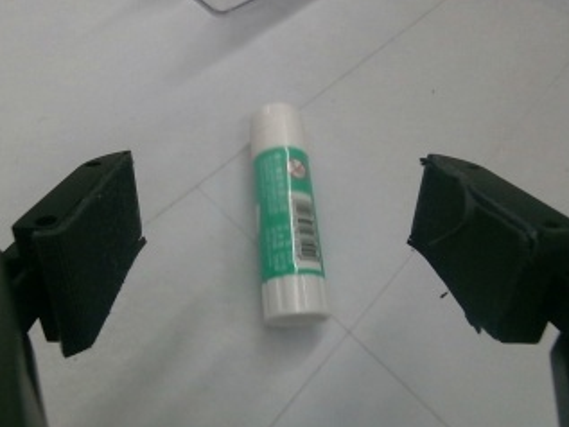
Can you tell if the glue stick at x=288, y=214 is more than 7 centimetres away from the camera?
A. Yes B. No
A.

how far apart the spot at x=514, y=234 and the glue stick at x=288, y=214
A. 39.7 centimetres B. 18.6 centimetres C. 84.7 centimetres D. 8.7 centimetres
D.

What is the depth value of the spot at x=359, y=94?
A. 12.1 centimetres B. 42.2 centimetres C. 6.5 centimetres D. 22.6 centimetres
D.

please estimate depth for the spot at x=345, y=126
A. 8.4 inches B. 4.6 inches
A.

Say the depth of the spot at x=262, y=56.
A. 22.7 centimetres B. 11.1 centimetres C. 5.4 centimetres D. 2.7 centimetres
A.

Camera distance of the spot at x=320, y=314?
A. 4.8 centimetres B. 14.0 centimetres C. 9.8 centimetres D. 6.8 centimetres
B.

